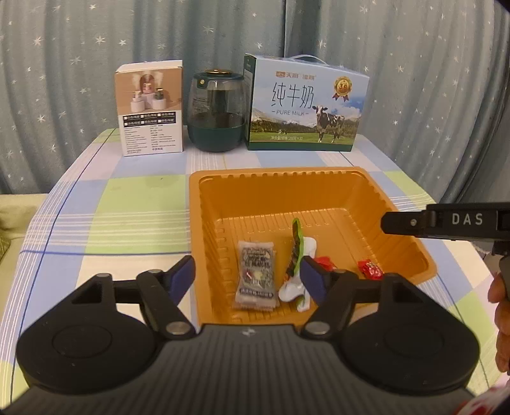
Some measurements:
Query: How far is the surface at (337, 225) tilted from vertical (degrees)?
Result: about 88°
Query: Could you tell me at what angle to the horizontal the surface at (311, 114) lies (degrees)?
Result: about 87°
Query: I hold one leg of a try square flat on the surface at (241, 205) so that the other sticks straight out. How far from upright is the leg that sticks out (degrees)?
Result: about 78°
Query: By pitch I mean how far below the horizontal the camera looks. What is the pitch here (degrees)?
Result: about 41°
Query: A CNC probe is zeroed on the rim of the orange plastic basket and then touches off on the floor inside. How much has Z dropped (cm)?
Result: about 6.7 cm
